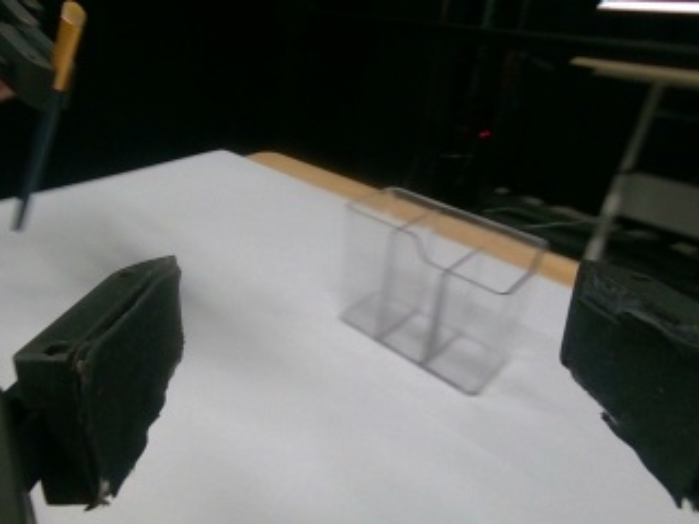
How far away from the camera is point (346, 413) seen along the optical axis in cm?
30.9

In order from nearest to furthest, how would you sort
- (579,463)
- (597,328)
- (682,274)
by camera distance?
(597,328) → (579,463) → (682,274)

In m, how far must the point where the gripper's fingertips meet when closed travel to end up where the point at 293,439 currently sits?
0.20

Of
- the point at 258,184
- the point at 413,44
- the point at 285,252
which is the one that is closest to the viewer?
the point at 285,252

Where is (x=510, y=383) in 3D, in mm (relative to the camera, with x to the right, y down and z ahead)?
(115, 87, 346)

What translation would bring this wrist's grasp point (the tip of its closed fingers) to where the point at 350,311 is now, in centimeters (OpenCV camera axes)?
(-0.2, 3.3, 26.8)

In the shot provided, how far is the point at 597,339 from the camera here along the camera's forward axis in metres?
0.09

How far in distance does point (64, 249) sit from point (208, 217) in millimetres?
152

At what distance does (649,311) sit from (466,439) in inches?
9.76

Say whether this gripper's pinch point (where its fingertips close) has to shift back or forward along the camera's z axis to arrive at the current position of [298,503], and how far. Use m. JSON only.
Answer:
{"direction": "forward", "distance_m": 0.139}

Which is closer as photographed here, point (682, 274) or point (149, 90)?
point (149, 90)

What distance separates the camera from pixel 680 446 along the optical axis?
7.1 centimetres

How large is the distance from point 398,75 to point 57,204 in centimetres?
111.9

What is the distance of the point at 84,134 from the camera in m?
1.10

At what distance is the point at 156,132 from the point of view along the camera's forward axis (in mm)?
1253

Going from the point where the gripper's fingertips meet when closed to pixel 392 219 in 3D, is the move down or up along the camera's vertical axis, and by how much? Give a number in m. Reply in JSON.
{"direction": "up", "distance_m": 0.040}

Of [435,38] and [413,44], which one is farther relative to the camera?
[413,44]

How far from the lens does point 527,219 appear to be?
82.64 inches

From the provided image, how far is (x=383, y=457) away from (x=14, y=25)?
12.32 inches

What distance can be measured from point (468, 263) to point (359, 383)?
0.12 meters

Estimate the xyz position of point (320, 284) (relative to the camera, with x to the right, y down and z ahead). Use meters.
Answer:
(-0.028, 0.021, 0.436)

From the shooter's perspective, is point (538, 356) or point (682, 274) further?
point (682, 274)

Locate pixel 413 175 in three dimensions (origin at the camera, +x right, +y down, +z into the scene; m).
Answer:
(0.209, -0.282, 1.568)

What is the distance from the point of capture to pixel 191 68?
1.25 metres

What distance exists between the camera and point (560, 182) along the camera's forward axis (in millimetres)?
2027

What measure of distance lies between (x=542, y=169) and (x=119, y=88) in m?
1.65

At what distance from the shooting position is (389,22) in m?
1.30
